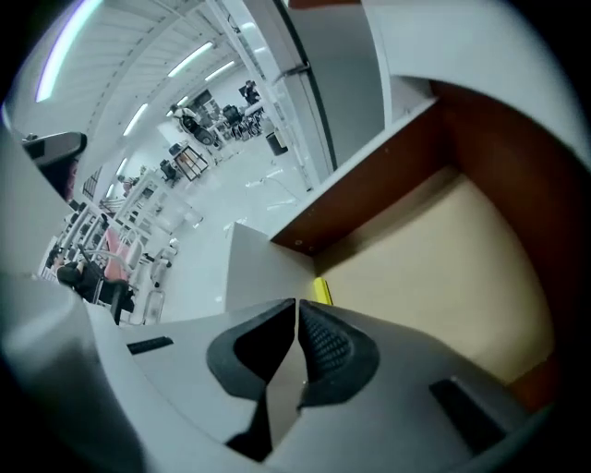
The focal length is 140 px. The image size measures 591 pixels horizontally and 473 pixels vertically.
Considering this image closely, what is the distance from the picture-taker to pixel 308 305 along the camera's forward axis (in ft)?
0.315

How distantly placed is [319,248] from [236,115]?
5161mm

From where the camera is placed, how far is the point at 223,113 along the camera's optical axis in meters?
3.152

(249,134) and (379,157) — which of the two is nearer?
(379,157)

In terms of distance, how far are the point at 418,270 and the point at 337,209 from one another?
0.414ft

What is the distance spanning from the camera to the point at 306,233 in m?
0.198

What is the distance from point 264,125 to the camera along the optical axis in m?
2.161

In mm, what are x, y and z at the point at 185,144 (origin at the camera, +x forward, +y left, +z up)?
(2301, 2512, 1996)

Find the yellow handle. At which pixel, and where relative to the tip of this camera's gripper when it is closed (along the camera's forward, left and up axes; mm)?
(321, 290), offset (95, -44, -33)

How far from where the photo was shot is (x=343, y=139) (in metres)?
0.282

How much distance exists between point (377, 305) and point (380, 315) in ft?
0.046

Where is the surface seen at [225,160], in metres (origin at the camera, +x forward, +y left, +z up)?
(2.553, 1.509, 1.546)

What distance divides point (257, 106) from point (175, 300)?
1.993 m

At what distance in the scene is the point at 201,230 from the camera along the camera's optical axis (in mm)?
1352

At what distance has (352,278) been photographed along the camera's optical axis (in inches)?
7.48

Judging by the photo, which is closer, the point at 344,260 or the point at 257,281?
the point at 257,281

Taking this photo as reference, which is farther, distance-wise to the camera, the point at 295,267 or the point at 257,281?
the point at 295,267

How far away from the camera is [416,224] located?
14.8 cm
